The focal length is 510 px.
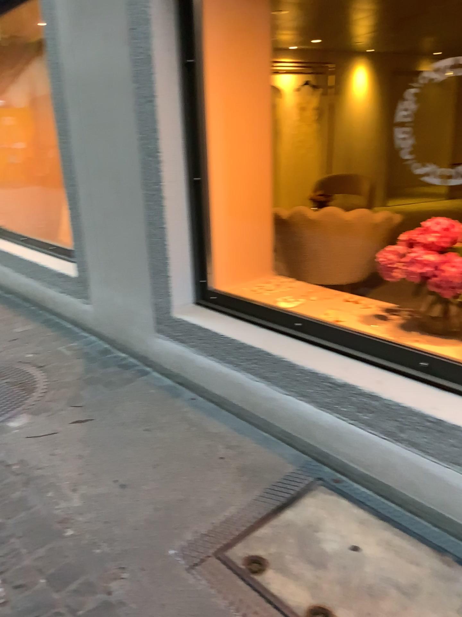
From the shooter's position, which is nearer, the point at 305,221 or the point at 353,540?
the point at 353,540

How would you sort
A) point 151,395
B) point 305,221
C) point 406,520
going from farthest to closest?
point 305,221, point 151,395, point 406,520

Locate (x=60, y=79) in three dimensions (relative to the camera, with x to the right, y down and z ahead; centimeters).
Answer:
(-88, -115, 267)

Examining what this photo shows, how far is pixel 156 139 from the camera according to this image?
2.24 metres

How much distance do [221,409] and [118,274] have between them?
95 centimetres

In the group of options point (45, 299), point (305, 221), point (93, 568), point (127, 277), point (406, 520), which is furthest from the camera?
point (45, 299)

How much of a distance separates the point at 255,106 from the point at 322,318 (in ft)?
3.66

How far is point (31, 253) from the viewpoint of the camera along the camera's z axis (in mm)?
3730

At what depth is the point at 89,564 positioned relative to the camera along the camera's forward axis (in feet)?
4.91

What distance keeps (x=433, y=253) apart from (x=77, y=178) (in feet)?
6.25

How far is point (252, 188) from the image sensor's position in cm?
254

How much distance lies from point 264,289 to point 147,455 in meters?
0.96

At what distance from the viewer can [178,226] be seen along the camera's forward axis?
7.70 feet

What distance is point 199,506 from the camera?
1.70m

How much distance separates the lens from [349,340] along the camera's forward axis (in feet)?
6.18

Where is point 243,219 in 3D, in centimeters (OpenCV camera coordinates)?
(6, -41, 255)

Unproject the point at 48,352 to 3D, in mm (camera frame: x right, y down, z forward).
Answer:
(-1050, 289, 2959)

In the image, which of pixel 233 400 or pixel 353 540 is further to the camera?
pixel 233 400

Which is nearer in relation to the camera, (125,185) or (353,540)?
(353,540)

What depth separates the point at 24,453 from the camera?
2033 mm

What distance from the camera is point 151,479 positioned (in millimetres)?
1842

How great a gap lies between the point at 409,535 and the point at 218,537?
0.57 m

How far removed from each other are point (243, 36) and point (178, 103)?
46 centimetres
